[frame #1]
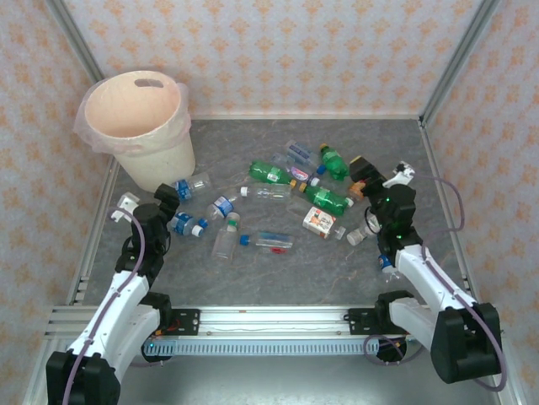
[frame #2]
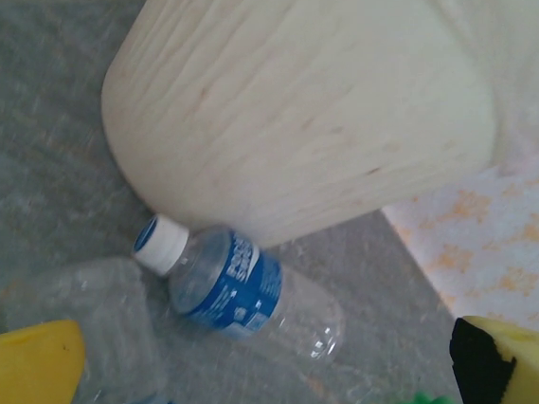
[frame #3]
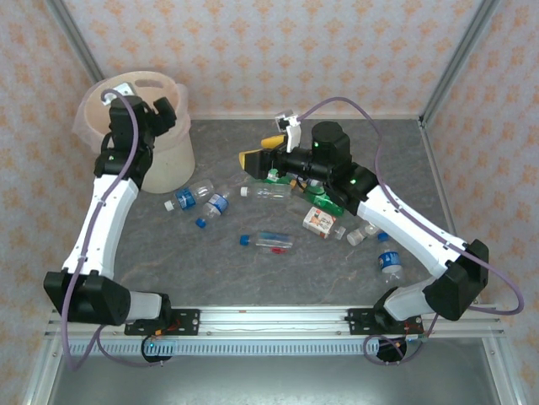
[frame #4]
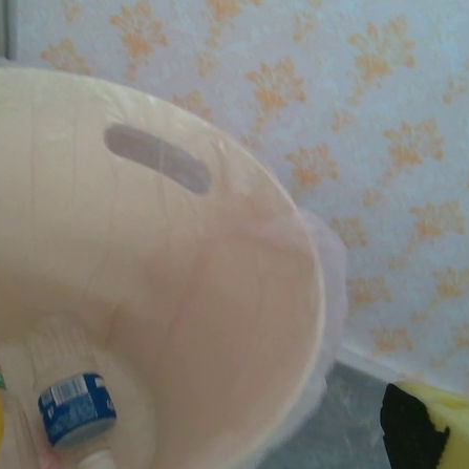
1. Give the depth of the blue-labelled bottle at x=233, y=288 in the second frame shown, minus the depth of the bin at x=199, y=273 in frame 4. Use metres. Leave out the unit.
-0.107
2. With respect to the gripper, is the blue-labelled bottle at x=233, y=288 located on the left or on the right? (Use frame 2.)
left
